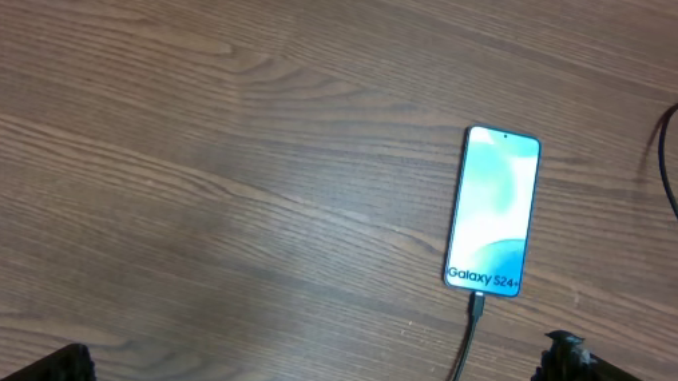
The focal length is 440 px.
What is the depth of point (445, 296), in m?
0.413
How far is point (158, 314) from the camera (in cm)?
38.7
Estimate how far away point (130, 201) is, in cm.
39.0
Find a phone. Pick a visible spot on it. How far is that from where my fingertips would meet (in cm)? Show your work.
Where the fingertips would meet: at (300, 368), depth ≈ 9.5 cm
Phone: at (492, 214), depth ≈ 41.4 cm
Ahead = object depth - fingertip depth = 41.4 - 9.5 = 31.9 cm
Right of the fingertips ≈ 18.0 cm
Down from the fingertips ≈ -3.4 cm
Total distance = √(ahead² + right² + down²) = √(31.9² + 18.0² + (-3.4)²) = 36.8 cm
